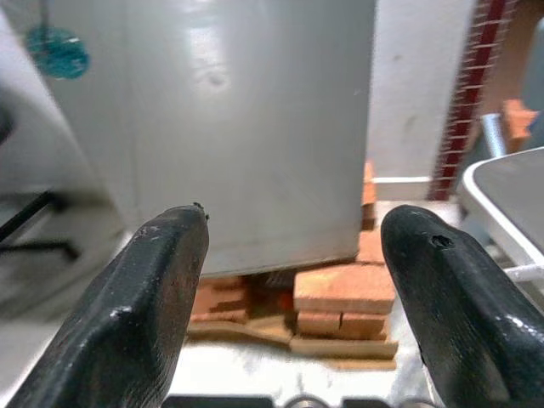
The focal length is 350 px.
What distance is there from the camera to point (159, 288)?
0.063m

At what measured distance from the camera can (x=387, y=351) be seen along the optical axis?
0.775m

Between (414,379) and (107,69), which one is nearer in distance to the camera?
(107,69)

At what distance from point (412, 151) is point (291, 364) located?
0.691 meters

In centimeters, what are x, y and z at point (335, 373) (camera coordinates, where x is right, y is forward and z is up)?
(14.5, 79.0, -39.1)

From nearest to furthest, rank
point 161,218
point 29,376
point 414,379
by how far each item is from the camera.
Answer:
point 29,376 → point 161,218 → point 414,379

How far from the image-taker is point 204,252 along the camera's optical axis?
101 mm

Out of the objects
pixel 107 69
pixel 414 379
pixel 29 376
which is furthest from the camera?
pixel 414 379

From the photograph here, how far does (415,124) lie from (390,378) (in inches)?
26.20

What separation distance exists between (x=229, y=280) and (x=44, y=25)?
67.2 centimetres

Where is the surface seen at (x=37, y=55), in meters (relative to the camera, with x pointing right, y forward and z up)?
(-0.302, 0.444, 0.191)

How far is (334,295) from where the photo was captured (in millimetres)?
726

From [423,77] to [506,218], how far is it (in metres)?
0.497

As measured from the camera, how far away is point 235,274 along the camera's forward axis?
78.4cm

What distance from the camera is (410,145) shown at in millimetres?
1021

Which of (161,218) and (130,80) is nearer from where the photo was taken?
(161,218)

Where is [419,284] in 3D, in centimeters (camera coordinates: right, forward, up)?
(3.5, 8.1, -1.9)

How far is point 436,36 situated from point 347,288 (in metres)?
0.641

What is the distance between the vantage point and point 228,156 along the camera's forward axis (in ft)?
1.838

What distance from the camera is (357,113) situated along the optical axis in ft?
1.694

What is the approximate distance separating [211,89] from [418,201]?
891 mm

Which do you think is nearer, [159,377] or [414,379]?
[159,377]

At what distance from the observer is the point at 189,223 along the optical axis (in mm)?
85
